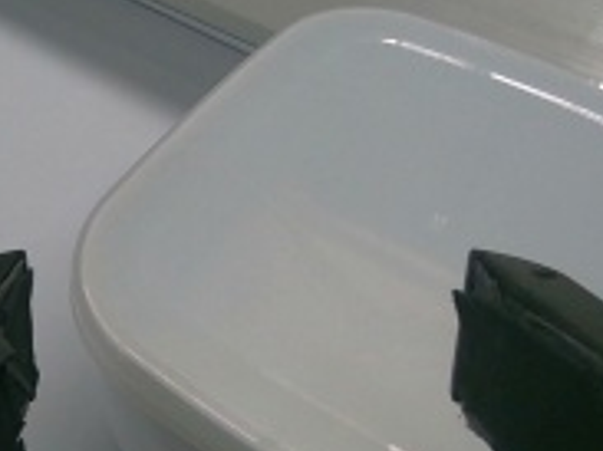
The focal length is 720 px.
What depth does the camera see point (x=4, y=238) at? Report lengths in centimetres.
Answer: Looks like 20.8 cm.
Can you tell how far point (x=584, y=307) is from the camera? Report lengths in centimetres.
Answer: I'd say 9.1 cm.
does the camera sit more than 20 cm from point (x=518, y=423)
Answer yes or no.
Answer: No.
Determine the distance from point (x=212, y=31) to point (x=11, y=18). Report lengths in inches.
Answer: Best guess: 3.2 in.
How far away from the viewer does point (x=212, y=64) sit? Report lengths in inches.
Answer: Estimated at 10.8 in.
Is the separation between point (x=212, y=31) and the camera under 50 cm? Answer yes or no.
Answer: Yes.
